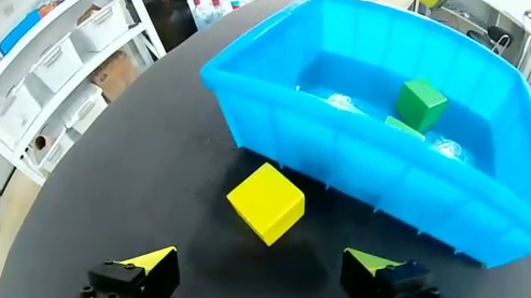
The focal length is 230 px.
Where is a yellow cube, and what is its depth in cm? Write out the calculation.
Position in the image: (266, 202)
Endpoints: (246, 224), (288, 181)
Size in the image = √((288 − 246)² + (224 − 181)²) = 60 px
Real size ≈ 3.2 cm
Distance = focal length × real size / size in the image = 230 × 3.2 / 60 = 12.3 cm
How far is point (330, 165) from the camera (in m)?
0.120
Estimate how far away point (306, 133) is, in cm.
10.9
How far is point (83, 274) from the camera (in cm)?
13.4
